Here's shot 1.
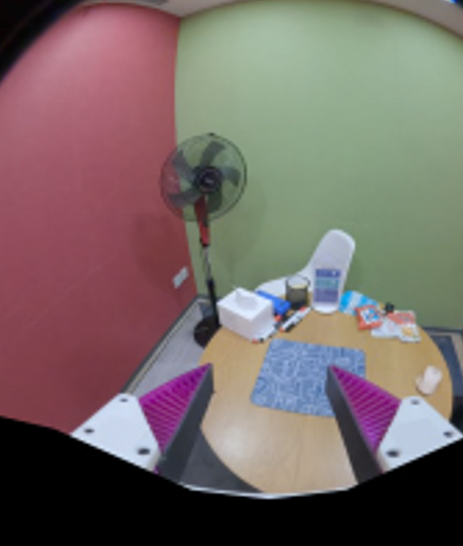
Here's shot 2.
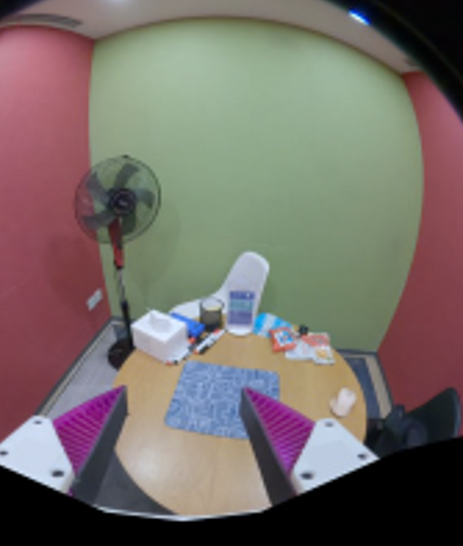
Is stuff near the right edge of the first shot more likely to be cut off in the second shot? no
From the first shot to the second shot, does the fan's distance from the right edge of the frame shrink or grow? grow
